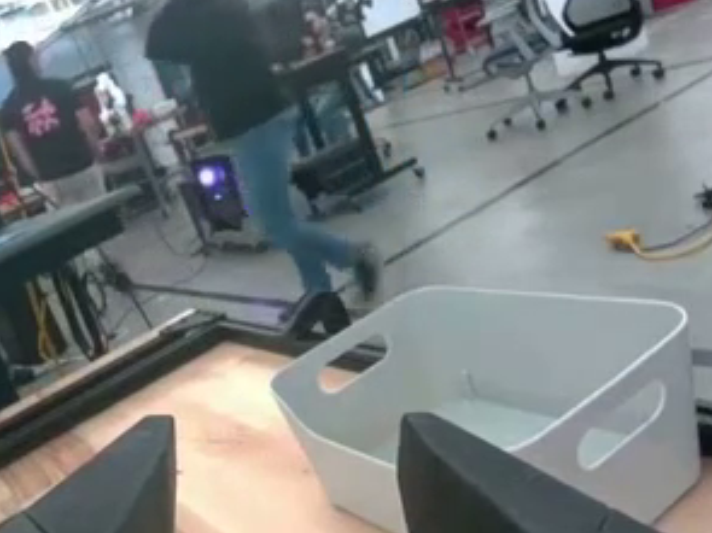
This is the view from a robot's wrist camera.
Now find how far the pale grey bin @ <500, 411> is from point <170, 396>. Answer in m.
0.34 meters
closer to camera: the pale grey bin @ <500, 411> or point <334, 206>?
The pale grey bin @ <500, 411>
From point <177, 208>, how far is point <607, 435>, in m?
5.04 meters
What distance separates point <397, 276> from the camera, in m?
3.70 meters
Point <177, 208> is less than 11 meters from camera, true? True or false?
True
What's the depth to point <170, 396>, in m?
0.72 meters
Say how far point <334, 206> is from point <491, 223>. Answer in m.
1.60 meters
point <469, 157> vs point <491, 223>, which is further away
Point <469, 157>
